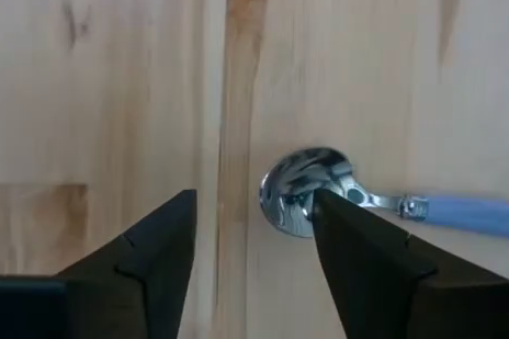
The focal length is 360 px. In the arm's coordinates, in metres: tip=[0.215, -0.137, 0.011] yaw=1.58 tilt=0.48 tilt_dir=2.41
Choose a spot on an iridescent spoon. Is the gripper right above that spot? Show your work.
Iridescent spoon: pixel (316, 168)
Going straight down, the gripper lands at: (233, 196)
Offset right in the picture ≈ 0.033 m
Offset up in the picture ≈ 0.010 m
Picture right, in the arm's axes = (cos(yaw), sin(yaw)) = (cos(1.58), sin(1.58)) = (-0.009, 1.000)
Picture up, in the arm's axes = (-sin(yaw), cos(yaw)) = (-1.000, -0.009)
Move = offset right × picture right + offset up × picture up = 0.033 × (-0.009, 1.000) + 0.010 × (-1.000, -0.009) = (-0.010, 0.033) m
Target = tip + move = (0.215, -0.137) + (-0.010, 0.033) = (0.205, -0.104) m
Length of the move = √((-0.010)² + 0.033²) = 0.034 m
Lined up (within 0.02 m)? 0.034 ≥ 0.02, so no
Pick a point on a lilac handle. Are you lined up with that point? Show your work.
Lilac handle: pixel (491, 217)
Going straight down, the gripper lands at: (233, 196)
Offset right in the picture ≈ 0.135 m
Offset up in the picture ≈ -0.018 m
Picture right, in the arm's axes = (cos(yaw), sin(yaw)) = (cos(1.58), sin(1.58)) = (-0.009, 1.000)
Picture up, in the arm's axes = (-sin(yaw), cos(yaw)) = (-1.000, -0.009)
Move = offset right × picture right + offset up × picture up = 0.135 × (-0.009, 1.000) + (-0.018) × (-1.000, -0.009) = (0.017, 0.135) m
Target = tip + move = (0.215, -0.137) + (0.017, 0.135) = (0.232, -0.002) m
Length of the move = √(0.017² + 0.135²) = 0.136 m
Lined up (within 0.02 m)? 0.136 ≥ 0.02, so no
